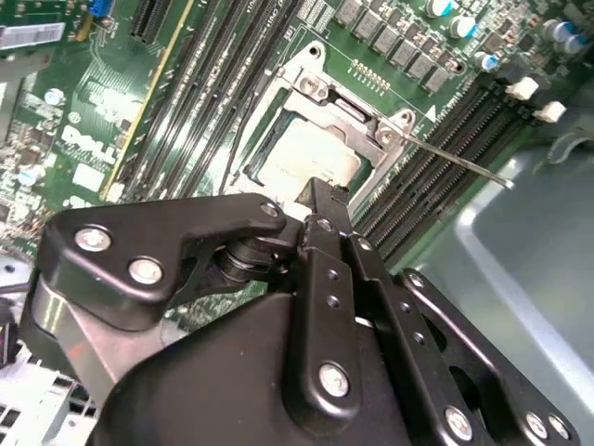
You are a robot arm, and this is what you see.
### What's the depth to the point at (80,187)?
Approximately 19.6 cm.

### What's the depth to the point at (484,402)?
Approximately 8.9 cm.

### What's the depth to the point at (498,242)?
Approximately 18.6 cm.

### What's the depth to the point at (305,28)?
Approximately 16.2 cm.

### What's the depth to the point at (384,111)?
Approximately 18.3 cm.

### What's the depth to the point at (558,144)?
Approximately 17.7 cm.

### What's the distance to the point at (218,238) from the camera position?
I'd say 9.5 cm.

